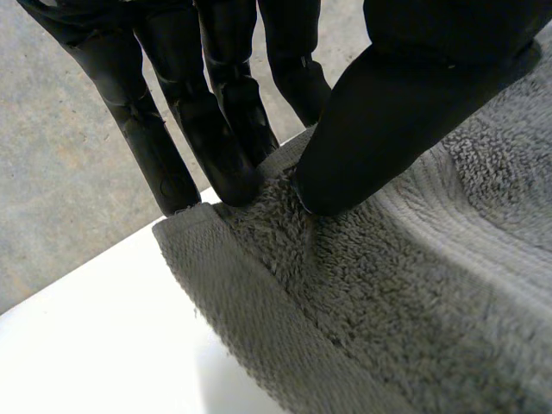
Depth reading at the point at (172, 346)?

25.1 cm

Along the viewing direction, how far away is the point at (16, 317)?

46.8 cm

Check whether the distance from the camera to the point at (134, 381) exceeds 10 cm.

Yes

Which of the point at (14, 382) or the point at (44, 320) is the shorter distance from the camera?

The point at (14, 382)

I'm checking: the point at (159, 327) further than 10 cm from the camera?

Yes

